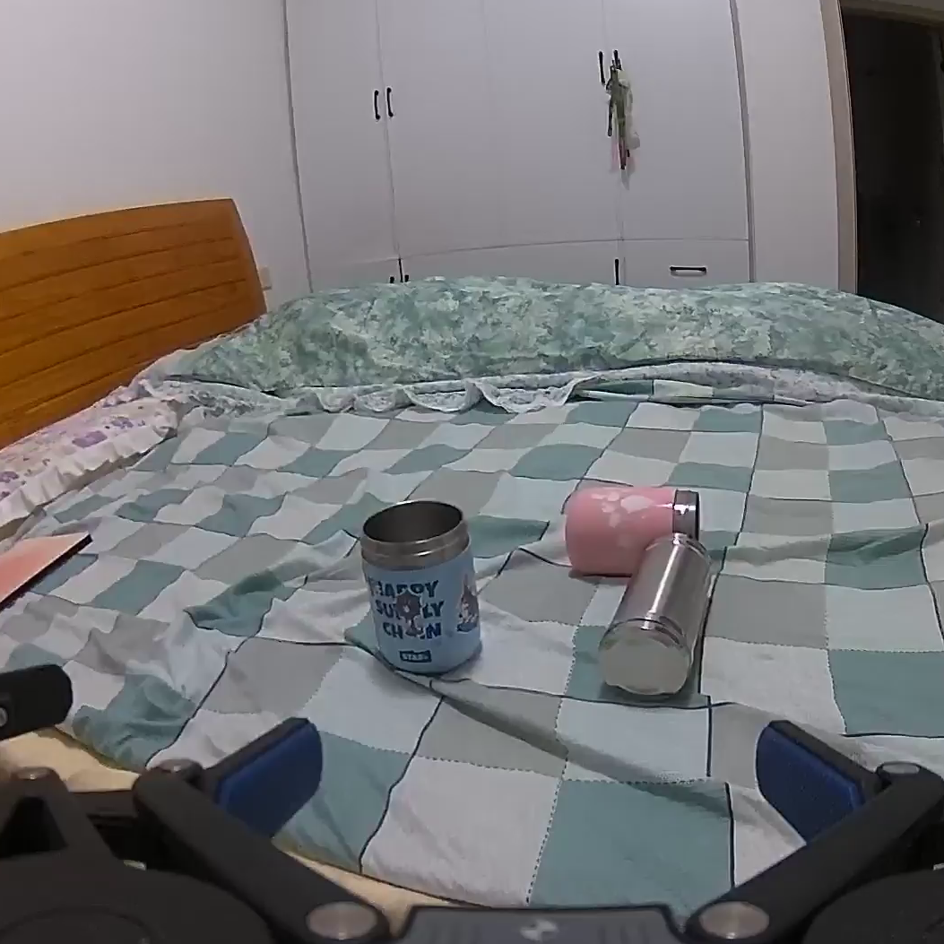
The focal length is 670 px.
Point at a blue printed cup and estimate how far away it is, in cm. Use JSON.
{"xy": [417, 557], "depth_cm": 44.2}
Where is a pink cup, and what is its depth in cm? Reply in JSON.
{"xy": [611, 524], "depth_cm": 56.4}
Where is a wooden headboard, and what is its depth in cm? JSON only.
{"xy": [24, 294], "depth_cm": 115.1}
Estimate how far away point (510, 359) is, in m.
1.155
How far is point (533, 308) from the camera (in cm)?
123.0
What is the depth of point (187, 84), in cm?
155.4
